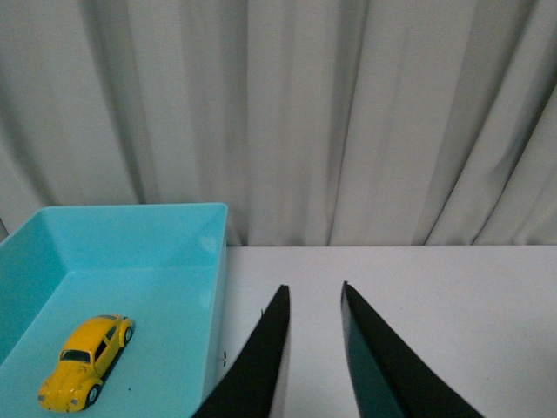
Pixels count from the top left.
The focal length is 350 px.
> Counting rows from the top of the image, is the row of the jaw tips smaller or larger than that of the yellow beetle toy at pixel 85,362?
The row number is smaller for the jaw tips.
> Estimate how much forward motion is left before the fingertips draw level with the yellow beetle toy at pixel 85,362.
Around 13.6 cm forward.
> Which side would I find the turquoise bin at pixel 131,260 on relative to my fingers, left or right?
For the turquoise bin at pixel 131,260, it's left.
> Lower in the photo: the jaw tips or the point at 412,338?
In the photo, the point at 412,338 appears lower than the jaw tips.
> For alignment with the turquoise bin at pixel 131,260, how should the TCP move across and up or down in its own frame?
Go 21.4 cm left and 23.0 cm down.
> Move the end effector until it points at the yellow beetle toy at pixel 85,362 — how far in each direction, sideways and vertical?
Jog 19.1 cm left and 21.6 cm down.
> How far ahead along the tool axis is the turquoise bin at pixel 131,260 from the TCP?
31.1 cm forward.
